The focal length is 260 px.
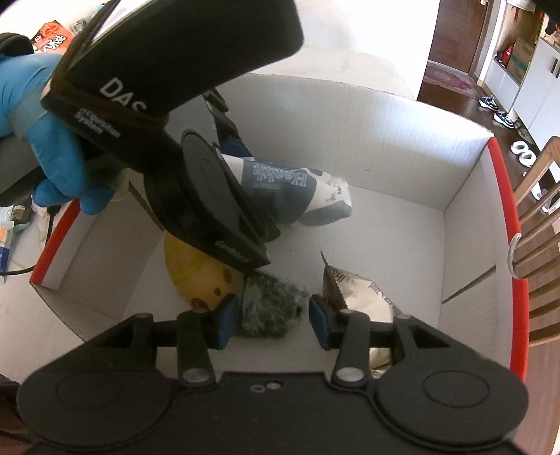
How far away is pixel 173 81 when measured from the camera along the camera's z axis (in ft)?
0.21

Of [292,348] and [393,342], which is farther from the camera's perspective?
[292,348]

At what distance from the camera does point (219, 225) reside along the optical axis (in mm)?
106

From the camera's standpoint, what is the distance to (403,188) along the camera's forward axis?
0.22m

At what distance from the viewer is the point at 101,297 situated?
0.559 feet

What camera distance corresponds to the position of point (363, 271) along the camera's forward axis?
0.670 ft

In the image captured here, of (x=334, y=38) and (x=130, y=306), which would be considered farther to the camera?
(x=334, y=38)

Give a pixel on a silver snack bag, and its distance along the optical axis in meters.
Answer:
(361,298), 0.135 meters

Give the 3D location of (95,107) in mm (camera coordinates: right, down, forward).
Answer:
(-57, -42, 60)

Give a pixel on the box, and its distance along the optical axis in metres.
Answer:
(385, 140), 0.187 metres

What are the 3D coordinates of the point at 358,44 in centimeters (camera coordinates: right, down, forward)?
(37.4, -86.0, 86.8)

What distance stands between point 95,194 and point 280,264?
0.15 metres

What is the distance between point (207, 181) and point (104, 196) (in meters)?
0.07

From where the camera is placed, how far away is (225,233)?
0.362 ft

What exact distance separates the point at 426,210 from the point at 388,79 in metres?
0.28

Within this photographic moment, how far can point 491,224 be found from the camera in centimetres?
12.8

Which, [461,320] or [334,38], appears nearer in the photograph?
[461,320]

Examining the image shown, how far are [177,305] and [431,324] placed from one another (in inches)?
8.34

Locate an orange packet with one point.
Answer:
(53, 35)

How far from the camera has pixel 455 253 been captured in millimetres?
180
